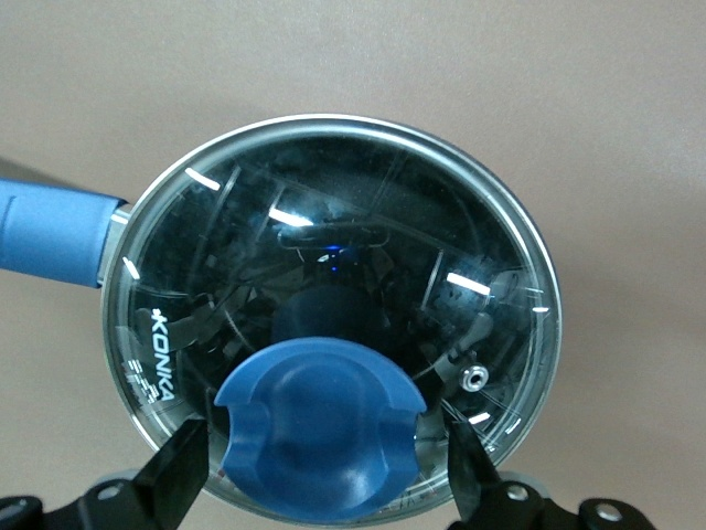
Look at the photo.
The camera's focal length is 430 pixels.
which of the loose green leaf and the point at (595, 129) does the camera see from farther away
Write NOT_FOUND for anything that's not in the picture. NOT_FOUND
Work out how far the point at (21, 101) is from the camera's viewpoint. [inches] approximately 8.6 in
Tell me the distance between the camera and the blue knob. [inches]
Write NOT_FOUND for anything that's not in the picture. approximately 5.1 in
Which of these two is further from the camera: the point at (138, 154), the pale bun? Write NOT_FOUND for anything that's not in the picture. NOT_FOUND
